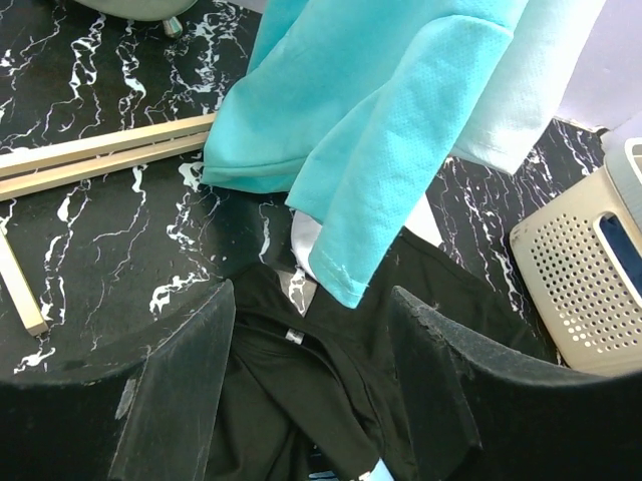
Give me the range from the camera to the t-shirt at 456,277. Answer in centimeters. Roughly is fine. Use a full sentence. The depth of the t-shirt at 456,277 is 51cm.
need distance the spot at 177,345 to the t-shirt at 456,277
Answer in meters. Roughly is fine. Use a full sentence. From the spot at 177,345 to the t-shirt at 456,277 it is 0.48m.
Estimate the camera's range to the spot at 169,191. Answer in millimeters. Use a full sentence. The distance from the camera to the spot at 169,191 is 419mm.
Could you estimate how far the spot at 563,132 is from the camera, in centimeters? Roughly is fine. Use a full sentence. The spot at 563,132 has a depth from the camera of 83cm.
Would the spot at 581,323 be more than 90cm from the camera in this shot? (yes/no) No
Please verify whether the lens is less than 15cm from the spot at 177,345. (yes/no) Yes
